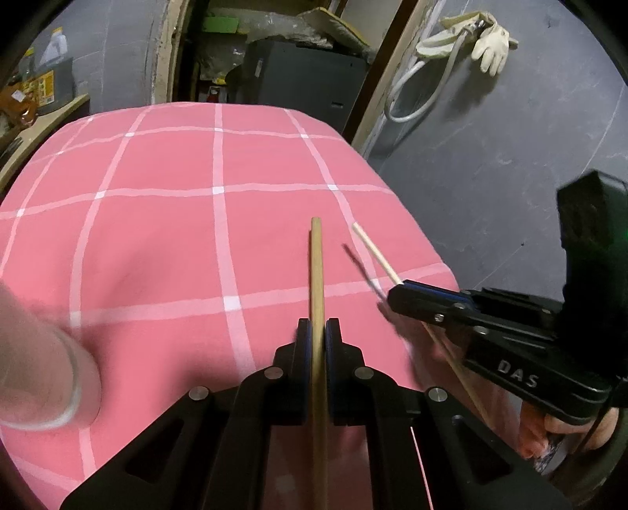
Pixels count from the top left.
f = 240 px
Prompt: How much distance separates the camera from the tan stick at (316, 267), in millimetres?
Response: Looking through the camera, the tan stick at (316, 267) is about 158 mm away.

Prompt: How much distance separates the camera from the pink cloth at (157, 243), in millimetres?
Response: Looking through the camera, the pink cloth at (157, 243) is about 136 mm away.

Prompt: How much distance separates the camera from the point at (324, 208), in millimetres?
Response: Looking through the camera, the point at (324, 208) is about 207 mm away.

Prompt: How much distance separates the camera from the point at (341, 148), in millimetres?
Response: Looking through the camera, the point at (341, 148) is about 287 mm away.

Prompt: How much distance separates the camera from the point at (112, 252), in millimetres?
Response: Looking through the camera, the point at (112, 252) is about 117 mm away.

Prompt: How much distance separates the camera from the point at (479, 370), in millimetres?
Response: Looking through the camera, the point at (479, 370) is about 83 mm away.

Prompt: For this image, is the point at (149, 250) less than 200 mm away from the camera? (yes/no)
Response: yes

